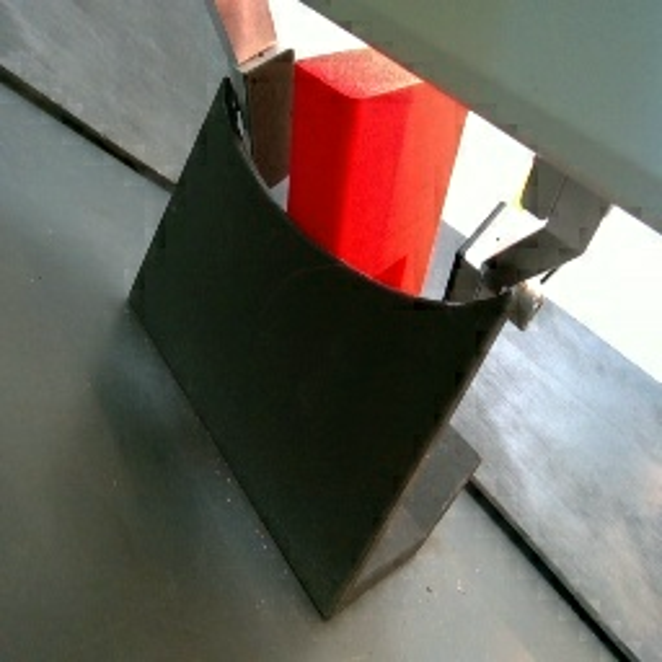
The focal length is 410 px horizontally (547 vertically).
[INFO] the spot at (x=252, y=549) camera range: 10.3 cm
[INFO] farther of the spot at (x=179, y=102) and the spot at (x=195, y=285): the spot at (x=179, y=102)
[INFO] sensor-to-spot at (x=159, y=231) distance: 15.8 cm
[INFO] the spot at (x=634, y=487) vs the spot at (x=275, y=50) farther: the spot at (x=634, y=487)
[INFO] the spot at (x=156, y=363) camera range: 13.9 cm
[INFO] spatial distance the spot at (x=179, y=102) to the spot at (x=252, y=549): 37.9 cm
